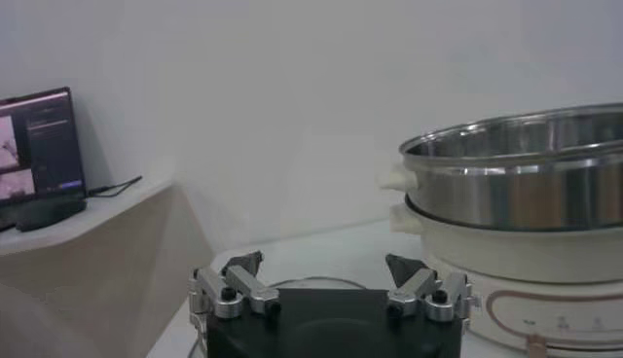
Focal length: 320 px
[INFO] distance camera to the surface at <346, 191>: 77 cm
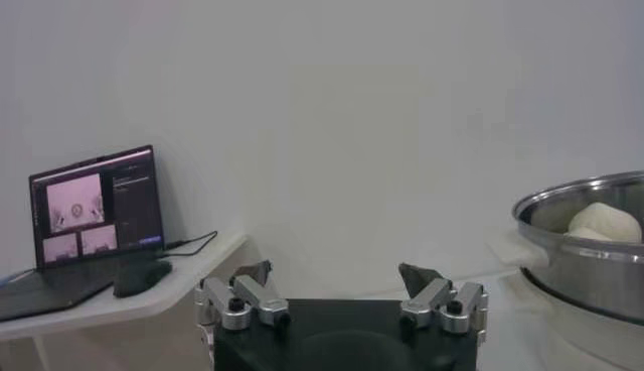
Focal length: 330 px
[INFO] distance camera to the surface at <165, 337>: 87 cm
